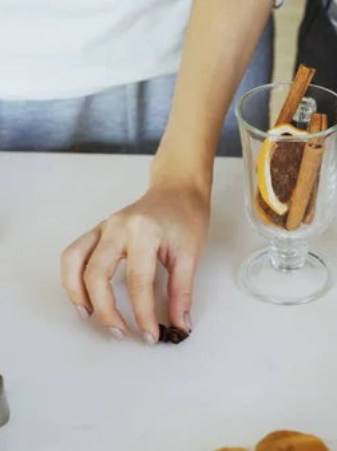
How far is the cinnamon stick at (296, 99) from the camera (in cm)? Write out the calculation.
Edge pixels: (308, 66), (284, 124)
Real size ≈ 5.5 cm
Size in the image = √((308 - 284)² + (124 - 66)²) = 63 px
Focal length ≈ 940 px
Distance = focal length × real size / size in the image = 940 × 5.5 / 63 = 82.1 cm
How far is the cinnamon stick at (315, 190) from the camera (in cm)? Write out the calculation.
Edge pixels: (320, 112), (307, 224)
Real size ≈ 9.7 cm
Size in the image = √((320 - 307)² + (224 - 112)²) = 113 px
Distance = focal length × real size / size in the image = 940 × 9.7 / 113 = 80.7 cm
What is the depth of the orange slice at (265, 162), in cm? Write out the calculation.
Edge pixels: (289, 123), (267, 206)
Real size ≈ 7.2 cm
Size in the image = √((289 - 267)² + (206 - 123)²) = 86 px
Distance = focal length × real size / size in the image = 940 × 7.2 / 86 = 78.7 cm
